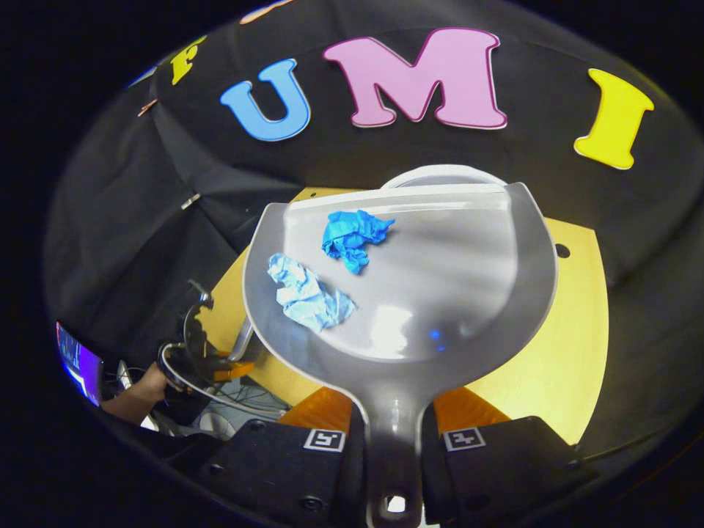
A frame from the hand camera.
depth of the point at x=501, y=232: 15 centimeters
the point at x=559, y=218 depth estimate: 50 centimeters
estimated depth of the point at x=572, y=218: 47 centimeters
depth of the point at x=415, y=154: 51 centimeters
lens-to-point at x=244, y=166 distance: 73 centimeters
the point at x=559, y=218 → the point at x=322, y=133 length: 76 centimeters
camera-to-point at x=462, y=131 distance: 39 centimeters
the point at x=322, y=133 distance from viewpoint: 52 centimeters
